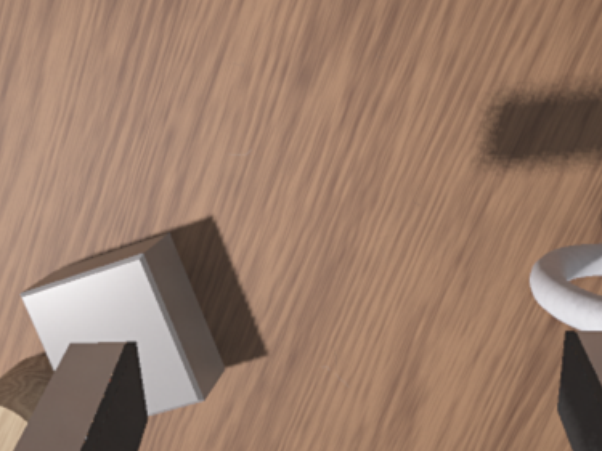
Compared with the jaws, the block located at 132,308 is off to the left.
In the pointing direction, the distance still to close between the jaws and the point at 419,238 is 104 millimetres.
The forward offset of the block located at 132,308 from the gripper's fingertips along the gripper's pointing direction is 90 millimetres.
